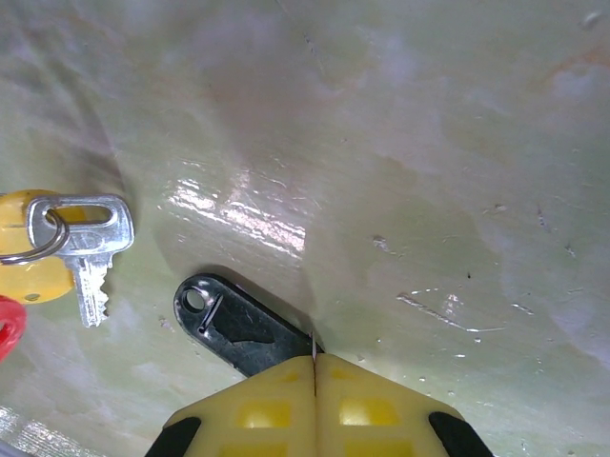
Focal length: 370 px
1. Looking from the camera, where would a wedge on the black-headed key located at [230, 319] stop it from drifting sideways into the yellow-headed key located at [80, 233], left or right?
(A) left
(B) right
A
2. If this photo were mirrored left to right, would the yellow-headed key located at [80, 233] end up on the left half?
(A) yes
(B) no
B
